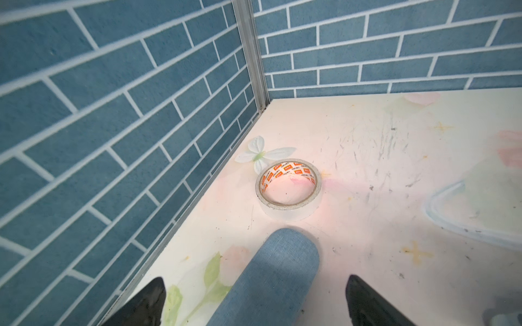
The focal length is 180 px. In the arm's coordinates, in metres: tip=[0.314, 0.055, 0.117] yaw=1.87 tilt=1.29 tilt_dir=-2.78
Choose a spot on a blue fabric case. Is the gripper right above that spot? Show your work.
Blue fabric case: pixel (271, 282)
Where the gripper would land: below the picture
Offset right in the picture ≈ 0.000 m
Offset up in the picture ≈ 0.029 m
Picture right, in the arm's axes = (cos(yaw), sin(yaw)) = (cos(1.87), sin(1.87)) = (-0.295, 0.956)
Picture up, in the arm's axes = (-sin(yaw), cos(yaw)) = (-0.956, -0.295)
Move = offset right × picture right + offset up × picture up = 0.000 × (-0.295, 0.956) + 0.029 × (-0.956, -0.295) = (-0.028, -0.009) m
Target = tip + move = (0.314, 0.055) + (-0.028, -0.009) = (0.286, 0.046) m
Distance to move = √((-0.028)² + (-0.009)²) = 0.029 m
Lined up (within 0.02 m)? 0.029 ≥ 0.02, so no
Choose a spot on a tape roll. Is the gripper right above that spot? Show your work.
Tape roll: pixel (288, 189)
Where the gripper would land: below the picture
Offset right in the picture ≈ 0.032 m
Offset up in the picture ≈ 0.161 m
Picture right, in the arm's axes = (cos(yaw), sin(yaw)) = (cos(1.87), sin(1.87)) = (-0.295, 0.956)
Picture up, in the arm's axes = (-sin(yaw), cos(yaw)) = (-0.956, -0.295)
Move = offset right × picture right + offset up × picture up = 0.032 × (-0.295, 0.956) + 0.161 × (-0.956, -0.295) = (-0.163, -0.017) m
Target = tip + move = (0.314, 0.055) + (-0.163, -0.017) = (0.151, 0.038) m
Distance to move = √((-0.163)² + (-0.017)²) = 0.164 m
Lined up (within 0.02 m)? 0.164 ≥ 0.02, so no
